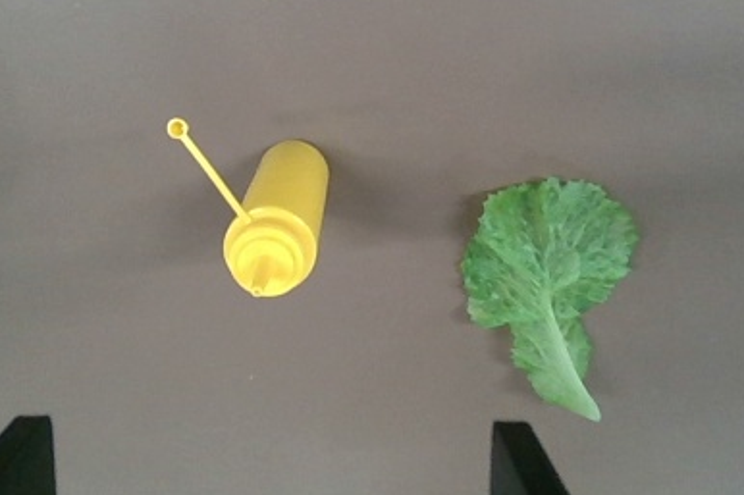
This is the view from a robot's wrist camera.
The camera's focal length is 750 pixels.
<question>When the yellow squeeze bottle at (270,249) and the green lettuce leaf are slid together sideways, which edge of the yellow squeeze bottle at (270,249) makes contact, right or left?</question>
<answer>right</answer>
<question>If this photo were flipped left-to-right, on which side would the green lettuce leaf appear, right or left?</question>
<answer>left</answer>
